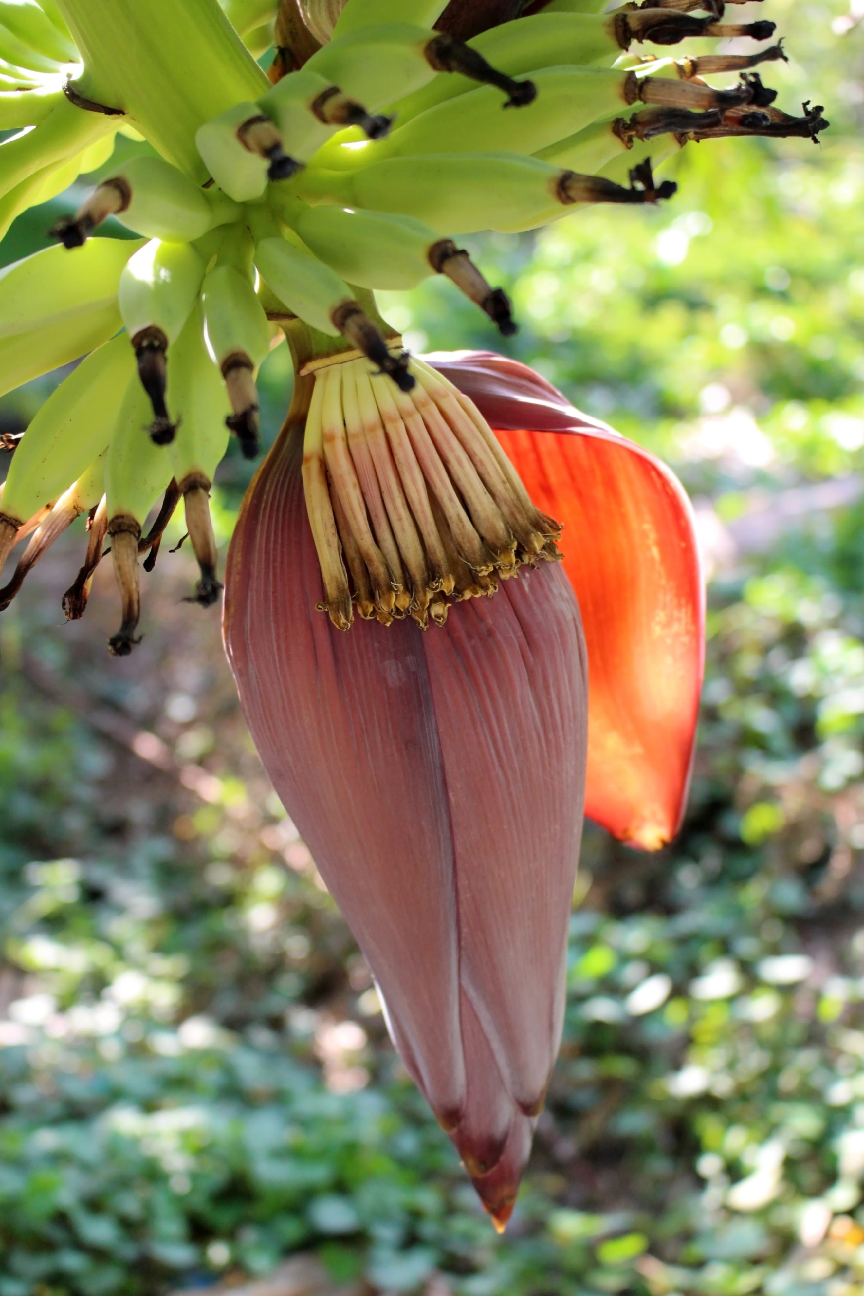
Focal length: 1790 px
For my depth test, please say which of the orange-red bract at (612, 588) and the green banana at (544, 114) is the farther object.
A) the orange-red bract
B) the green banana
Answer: A) the orange-red bract
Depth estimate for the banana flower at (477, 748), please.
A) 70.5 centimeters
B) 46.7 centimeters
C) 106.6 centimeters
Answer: B) 46.7 centimeters
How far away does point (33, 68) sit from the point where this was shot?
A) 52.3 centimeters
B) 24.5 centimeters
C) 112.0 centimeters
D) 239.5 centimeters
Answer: A) 52.3 centimeters
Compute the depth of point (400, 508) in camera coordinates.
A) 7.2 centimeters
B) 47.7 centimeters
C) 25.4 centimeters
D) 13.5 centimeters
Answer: B) 47.7 centimeters
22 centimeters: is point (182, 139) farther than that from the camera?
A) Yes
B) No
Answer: A) Yes
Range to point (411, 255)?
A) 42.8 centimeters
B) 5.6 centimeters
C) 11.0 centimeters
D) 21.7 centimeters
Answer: A) 42.8 centimeters
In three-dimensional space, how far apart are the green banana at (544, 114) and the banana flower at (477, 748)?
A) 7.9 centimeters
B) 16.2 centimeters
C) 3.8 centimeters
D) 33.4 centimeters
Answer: B) 16.2 centimeters
